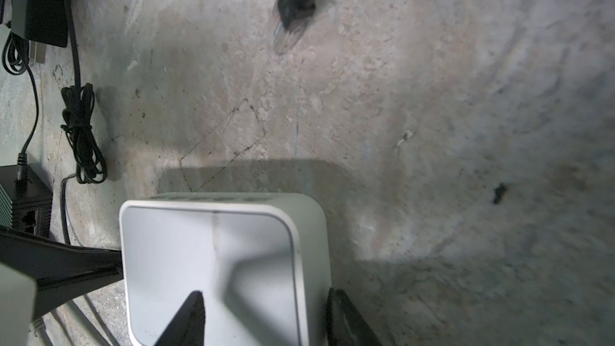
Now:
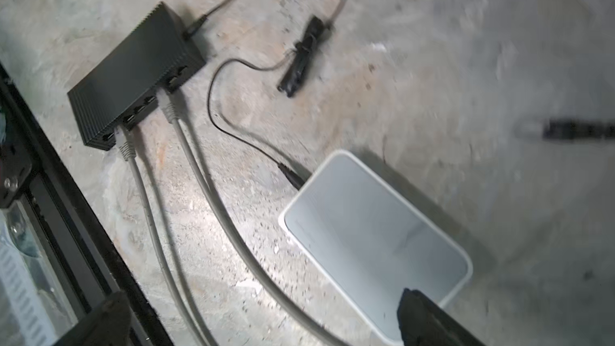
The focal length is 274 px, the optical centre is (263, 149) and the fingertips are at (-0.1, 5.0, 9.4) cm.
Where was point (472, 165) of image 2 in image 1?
[265, 130]
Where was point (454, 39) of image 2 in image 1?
out of view
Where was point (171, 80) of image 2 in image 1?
[32, 232]
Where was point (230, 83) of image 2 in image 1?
[70, 199]
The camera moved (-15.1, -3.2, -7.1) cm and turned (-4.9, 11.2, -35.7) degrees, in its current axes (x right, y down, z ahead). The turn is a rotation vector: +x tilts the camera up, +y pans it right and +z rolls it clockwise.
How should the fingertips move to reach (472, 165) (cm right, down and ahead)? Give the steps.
In image 1: (265, 130)
Lens distortion: small
With the camera's turn undone = (265, 130) rotated by (4.9, -11.2, 35.7) degrees = (232, 96)
Parallax in x = 232 − 472 = -240 px
Pixels from centre = 232 − 263 = -31 px
Depth = (focal length × move right − pixels from centre × move ahead) / parallax = (274 × (-15.1) − (-31) × (-7.1)) / (-240) = (-4137.4 − 220.1) / (-240) = -4357.5 / (-240) = 18.2 cm
Right of the camera = (x − centre x) × depth / focal length = (472 − 263) × 18.2 / 274 = 13.9 cm
Down from the camera = (y − centre y) × depth / focal length = (165 − 149) × 18.2 / 274 = 1.1 cm
Offset = (right, down, depth) − fingertips = (13.9, 1.1, 18.2) − (-0.1, 5.0, 9.4) = (14.0, -3.9, 8.8) cm
Would the fingertips close on that exact spot? no
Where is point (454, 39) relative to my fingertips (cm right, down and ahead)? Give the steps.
In image 1: out of view, so can't triangulate
Depth ≈ 19.7 cm
Right of the camera ≈ 13.7 cm
Down from the camera ≈ -7.4 cm
Offset = (right, down, depth) − fingertips = (13.7, -7.4, 19.7) − (-0.1, 5.0, 9.4) = (13.8, -12.4, 10.3) cm
Would the fingertips close on that exact spot? no
